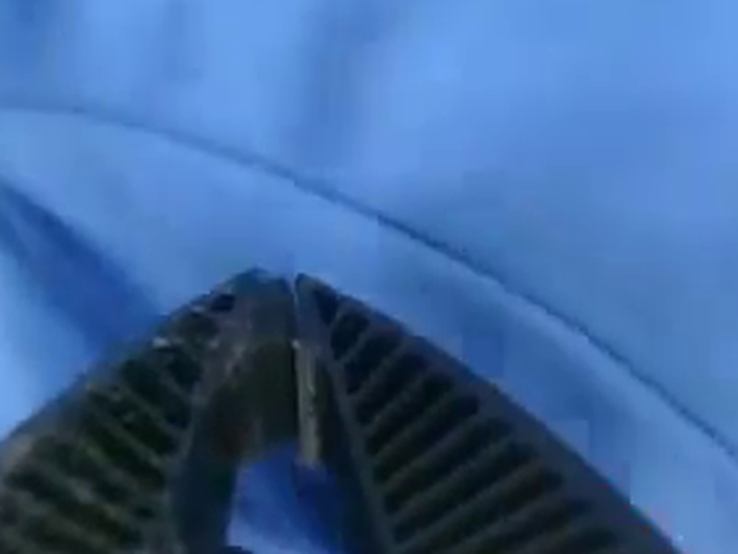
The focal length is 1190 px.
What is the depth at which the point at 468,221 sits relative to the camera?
14.6cm

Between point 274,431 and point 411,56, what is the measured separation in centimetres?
4.7

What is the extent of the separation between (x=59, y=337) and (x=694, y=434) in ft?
0.27

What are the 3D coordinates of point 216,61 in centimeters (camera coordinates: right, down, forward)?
(-1.8, -2.5, 13.6)

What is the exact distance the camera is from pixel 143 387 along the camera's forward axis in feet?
0.37

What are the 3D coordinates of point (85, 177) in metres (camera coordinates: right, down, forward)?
(-0.034, -0.012, 0.141)

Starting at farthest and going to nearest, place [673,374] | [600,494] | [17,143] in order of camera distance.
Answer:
1. [673,374]
2. [17,143]
3. [600,494]

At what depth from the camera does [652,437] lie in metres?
0.16

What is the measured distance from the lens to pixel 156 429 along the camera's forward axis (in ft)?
0.35

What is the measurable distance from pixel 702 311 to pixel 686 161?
22mm

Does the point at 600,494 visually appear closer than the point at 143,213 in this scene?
Yes

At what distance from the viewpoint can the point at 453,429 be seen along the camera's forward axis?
4.34 inches

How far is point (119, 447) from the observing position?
0.10 m

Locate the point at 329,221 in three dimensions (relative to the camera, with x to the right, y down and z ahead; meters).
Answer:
(-0.005, -0.007, 0.143)

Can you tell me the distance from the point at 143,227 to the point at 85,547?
0.183 feet

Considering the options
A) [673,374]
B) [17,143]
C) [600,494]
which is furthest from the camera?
[673,374]

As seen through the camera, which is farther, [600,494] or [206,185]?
[206,185]

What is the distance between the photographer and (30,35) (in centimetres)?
13.4

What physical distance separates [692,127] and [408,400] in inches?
2.25

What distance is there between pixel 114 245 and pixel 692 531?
0.09 m

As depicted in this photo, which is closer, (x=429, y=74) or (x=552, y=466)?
(x=552, y=466)

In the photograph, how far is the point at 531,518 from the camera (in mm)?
97

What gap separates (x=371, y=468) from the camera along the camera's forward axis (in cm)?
10.5
